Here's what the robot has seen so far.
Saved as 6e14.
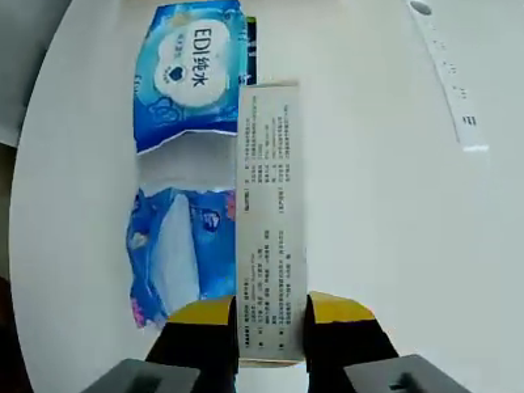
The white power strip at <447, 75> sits 29.1 cm from the camera.
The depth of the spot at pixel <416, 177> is 26.1 cm.
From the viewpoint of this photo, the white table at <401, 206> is 25.6 cm away.
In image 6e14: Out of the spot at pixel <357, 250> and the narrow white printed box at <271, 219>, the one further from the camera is the spot at pixel <357, 250>.
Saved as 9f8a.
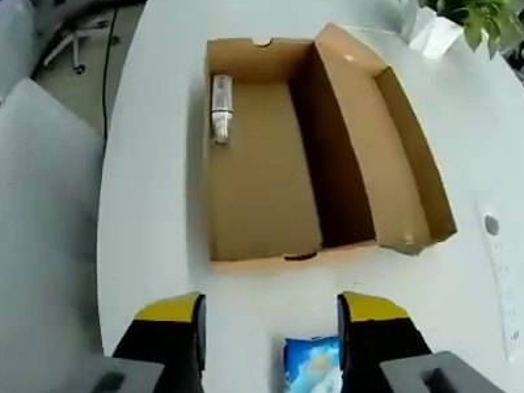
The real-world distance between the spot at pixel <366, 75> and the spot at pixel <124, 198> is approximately 42.3 cm.
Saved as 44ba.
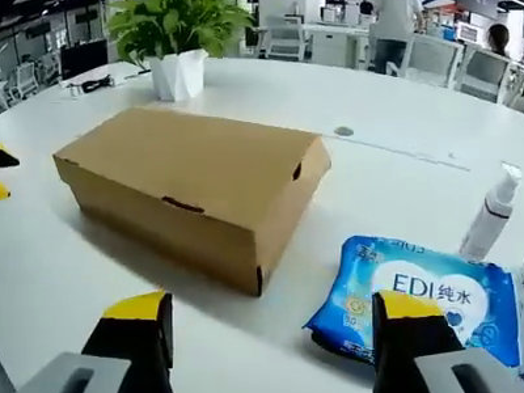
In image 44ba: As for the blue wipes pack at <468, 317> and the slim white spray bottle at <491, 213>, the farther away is the slim white spray bottle.
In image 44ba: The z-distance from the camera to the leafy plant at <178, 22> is 52.3 cm.
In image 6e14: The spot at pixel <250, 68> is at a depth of 27.5 cm.
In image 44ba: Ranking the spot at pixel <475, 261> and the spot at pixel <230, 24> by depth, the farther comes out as the spot at pixel <230, 24>.
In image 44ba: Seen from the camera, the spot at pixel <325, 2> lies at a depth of 479.6 cm.
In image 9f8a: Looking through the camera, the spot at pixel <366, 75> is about 41.4 cm away.
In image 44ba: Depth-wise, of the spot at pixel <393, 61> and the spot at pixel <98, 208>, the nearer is the spot at pixel <98, 208>.
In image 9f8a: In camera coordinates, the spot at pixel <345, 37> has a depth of 35.2 cm.
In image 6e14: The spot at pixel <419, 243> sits 24.8 cm from the camera.
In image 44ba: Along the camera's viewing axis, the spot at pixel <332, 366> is 18.3 cm out.
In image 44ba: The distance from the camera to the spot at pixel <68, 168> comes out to 27.4 cm.
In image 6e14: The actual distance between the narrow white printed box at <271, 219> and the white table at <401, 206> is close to 20.3 cm.
